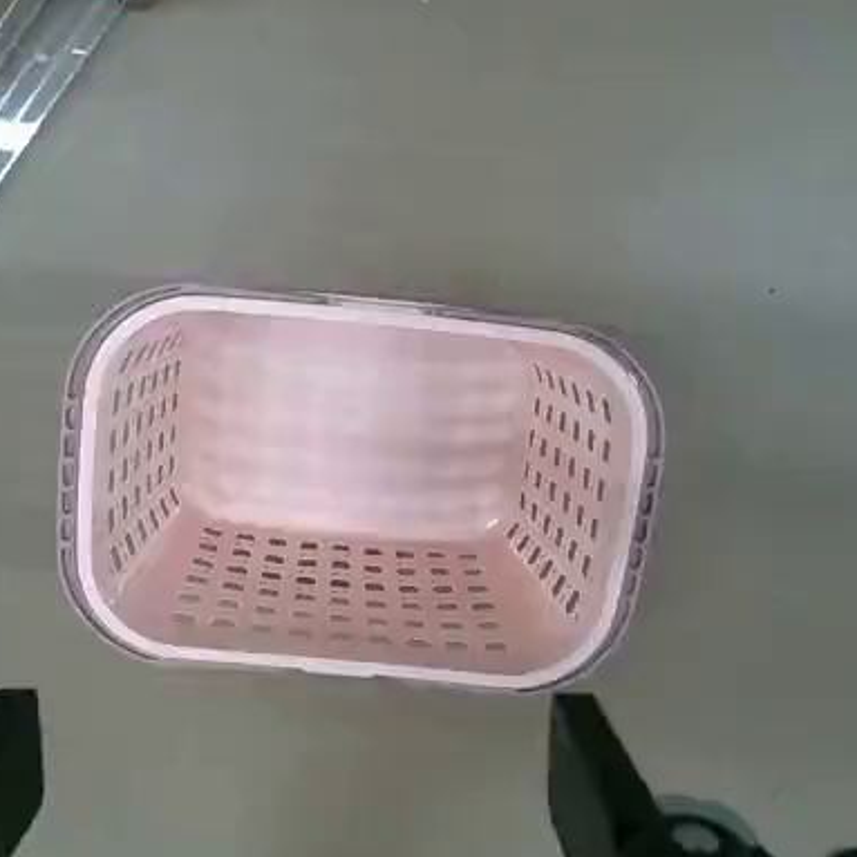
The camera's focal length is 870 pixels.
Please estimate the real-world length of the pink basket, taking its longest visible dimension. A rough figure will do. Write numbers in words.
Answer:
thirty centimetres
